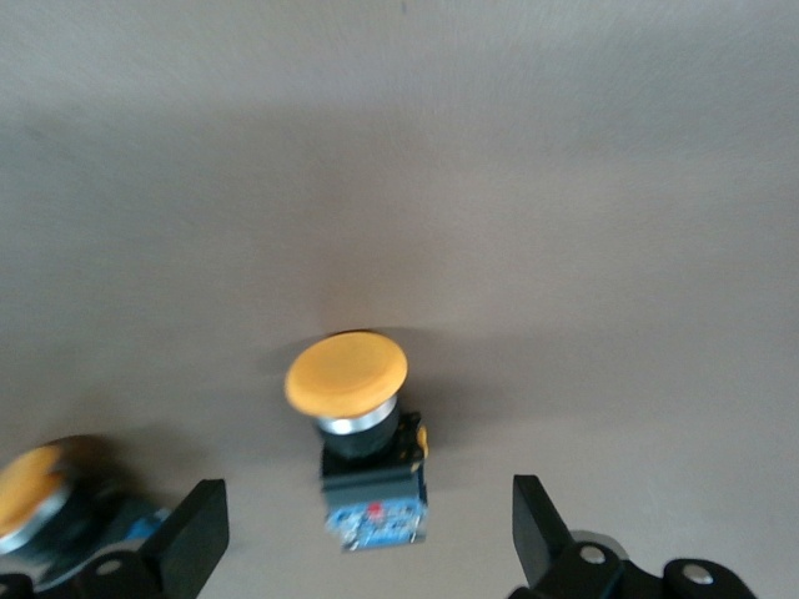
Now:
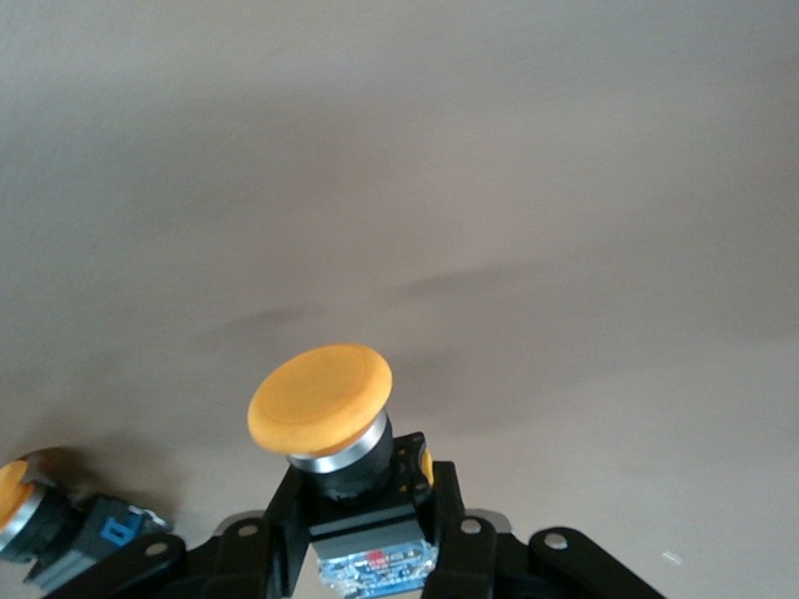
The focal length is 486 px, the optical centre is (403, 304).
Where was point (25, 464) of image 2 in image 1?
[54, 451]
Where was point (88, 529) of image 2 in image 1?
[112, 532]
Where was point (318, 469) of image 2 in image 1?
moved
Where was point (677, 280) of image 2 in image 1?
out of view
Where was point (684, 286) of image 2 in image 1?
out of view
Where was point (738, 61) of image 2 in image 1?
out of view
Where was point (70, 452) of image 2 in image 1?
[102, 442]
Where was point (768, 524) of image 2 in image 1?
out of view
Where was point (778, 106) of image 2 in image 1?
out of view
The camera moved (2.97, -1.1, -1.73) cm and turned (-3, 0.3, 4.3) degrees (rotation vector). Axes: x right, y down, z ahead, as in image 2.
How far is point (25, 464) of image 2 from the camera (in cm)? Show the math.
Same point in image 1: (54, 451)
Lens distortion: small
Without the rotation = (54, 451) rotated by (3, -0.3, -4.3) degrees = (67, 450)
Parallax in x = 67 - 25 = 42 px
Pixels from centre = 67 - 403 = -336 px
Depth = (focal length * move right - pixels from centre * move ahead) / parallax = (486 * 2.97 - (-336) * (-1.73)) / 42 = (1443.42 - 581.28) / 42 = 862.14 / 42 = 20.5 cm
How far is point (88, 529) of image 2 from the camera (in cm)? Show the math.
Same point in image 1: (112, 532)
Lens distortion: small
Without the rotation = (112, 532) rotated by (3, -0.3, -4.3) degrees = (132, 523)
Parallax in x = 132 - 88 = 44 px
Pixels from centre = 132 - 403 = -271 px
Depth = (focal length * move right - pixels from centre * move ahead) / parallax = (486 * 2.97 - (-271) * (-1.73)) / 44 = (1443.42 - 468.83) / 44 = 974.59 / 44 = 22.1 cm
